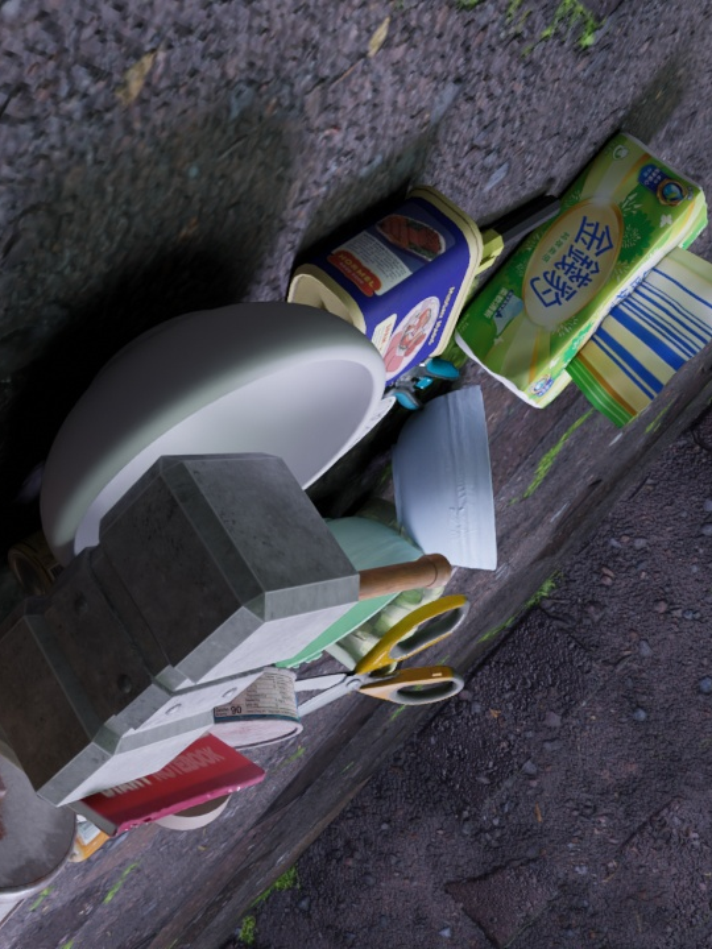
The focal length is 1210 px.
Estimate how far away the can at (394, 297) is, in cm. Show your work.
Edge pixels: (502, 243), (385, 381)
True size ≈ 10.1 cm
Size in the image = sqrt((502 - 385)^2 + (381 - 243)^2) = 181 px
Distance = focal length * true size / size in the image = 1210 * 10.1 / 181 = 67.5 cm
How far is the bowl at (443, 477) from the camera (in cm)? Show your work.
Edge pixels: (454, 390), (467, 569)
True size ≈ 14.4 cm
Size in the image = sqrt((467 - 454)^2 + (569 - 390)^2) = 179 px
Distance = focal length * true size / size in the image = 1210 * 14.4 / 179 = 97.3 cm
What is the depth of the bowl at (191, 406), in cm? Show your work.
Edge pixels: (43, 467), (382, 359)
True size ≈ 16.8 cm
Size in the image = sqrt((382 - 43)^2 + (467 - 359)^2) = 356 px
Distance = focal length * true size / size in the image = 1210 * 16.8 / 356 = 57.1 cm
